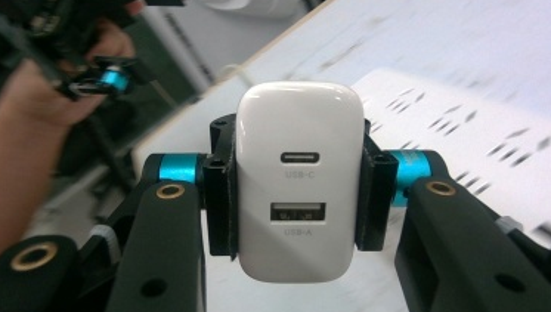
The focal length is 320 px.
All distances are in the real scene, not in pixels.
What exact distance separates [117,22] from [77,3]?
0.034 m

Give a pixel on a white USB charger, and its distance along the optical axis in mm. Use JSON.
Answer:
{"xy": [297, 178], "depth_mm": 90}

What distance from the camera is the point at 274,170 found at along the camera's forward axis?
0.296 feet

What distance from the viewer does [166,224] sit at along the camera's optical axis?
6.4 cm

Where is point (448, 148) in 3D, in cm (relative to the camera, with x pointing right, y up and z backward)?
(10.0, 0.4, -19.0)

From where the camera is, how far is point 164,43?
1.939m

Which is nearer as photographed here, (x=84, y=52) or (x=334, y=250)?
(x=334, y=250)

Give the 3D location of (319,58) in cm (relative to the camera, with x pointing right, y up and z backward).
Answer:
(5.9, 13.2, -43.7)

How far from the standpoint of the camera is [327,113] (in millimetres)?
87

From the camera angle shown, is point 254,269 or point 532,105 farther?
point 532,105

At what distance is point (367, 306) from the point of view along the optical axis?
0.178 metres

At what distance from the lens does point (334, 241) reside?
0.310ft

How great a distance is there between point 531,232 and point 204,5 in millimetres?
1990

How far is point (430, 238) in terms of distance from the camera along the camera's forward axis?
67 millimetres

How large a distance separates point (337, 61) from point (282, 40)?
189mm

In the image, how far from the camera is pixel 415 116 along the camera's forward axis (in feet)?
0.729

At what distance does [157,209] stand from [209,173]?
0.019 meters

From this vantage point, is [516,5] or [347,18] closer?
[516,5]
